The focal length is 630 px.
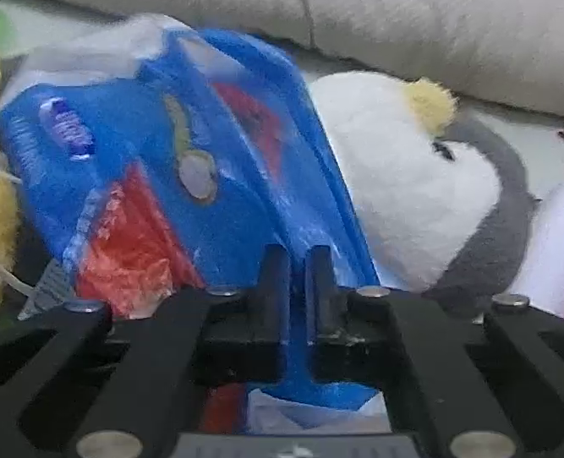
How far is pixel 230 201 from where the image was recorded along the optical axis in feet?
0.568

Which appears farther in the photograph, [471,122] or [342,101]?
[471,122]

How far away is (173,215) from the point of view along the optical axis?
0.174 meters

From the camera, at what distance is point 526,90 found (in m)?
0.568

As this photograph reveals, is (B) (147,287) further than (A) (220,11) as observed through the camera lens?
No

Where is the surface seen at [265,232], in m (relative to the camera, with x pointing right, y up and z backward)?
(-0.004, -0.001, -0.168)

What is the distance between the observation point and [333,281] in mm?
127

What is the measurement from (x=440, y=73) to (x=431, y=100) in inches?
9.71

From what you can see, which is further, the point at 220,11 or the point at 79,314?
the point at 220,11

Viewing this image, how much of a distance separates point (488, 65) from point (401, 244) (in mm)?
322

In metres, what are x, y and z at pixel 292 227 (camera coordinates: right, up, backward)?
(0.003, 0.000, -0.165)

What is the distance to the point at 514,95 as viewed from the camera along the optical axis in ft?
1.877

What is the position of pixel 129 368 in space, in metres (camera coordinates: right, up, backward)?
(-0.020, -0.019, -0.083)

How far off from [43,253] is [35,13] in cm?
31.9

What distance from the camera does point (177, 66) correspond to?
7.24 inches

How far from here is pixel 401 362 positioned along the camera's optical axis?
92mm

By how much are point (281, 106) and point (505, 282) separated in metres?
0.200

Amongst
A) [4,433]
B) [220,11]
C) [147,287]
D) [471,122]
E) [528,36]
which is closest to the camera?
[4,433]

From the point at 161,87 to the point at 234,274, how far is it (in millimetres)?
61

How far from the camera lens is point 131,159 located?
17.9cm

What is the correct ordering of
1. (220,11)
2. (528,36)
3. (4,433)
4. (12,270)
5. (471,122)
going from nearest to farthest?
(4,433) → (12,270) → (471,122) → (220,11) → (528,36)

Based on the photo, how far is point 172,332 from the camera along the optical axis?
0.312ft
